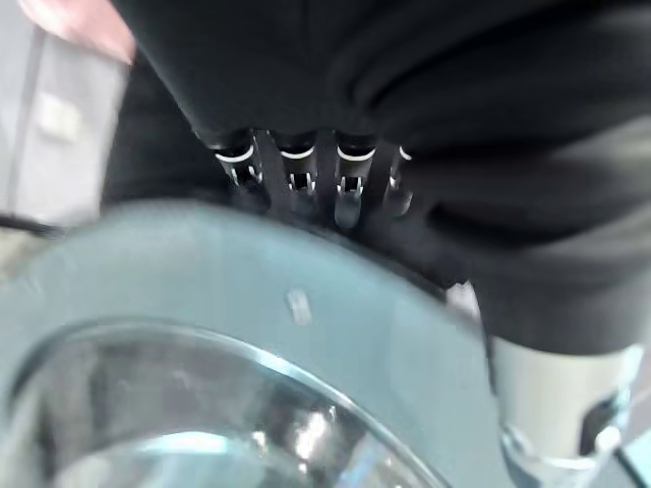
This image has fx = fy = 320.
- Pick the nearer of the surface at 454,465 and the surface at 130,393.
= surface at 454,465
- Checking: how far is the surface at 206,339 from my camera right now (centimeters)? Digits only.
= 14.6
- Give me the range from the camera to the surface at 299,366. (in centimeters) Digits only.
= 13.7
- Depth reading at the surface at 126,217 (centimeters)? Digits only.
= 14.0
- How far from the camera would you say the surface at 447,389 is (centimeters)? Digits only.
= 12.9
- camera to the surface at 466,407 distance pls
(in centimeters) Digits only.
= 12.9
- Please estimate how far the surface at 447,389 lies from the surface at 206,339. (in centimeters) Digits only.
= 10.7
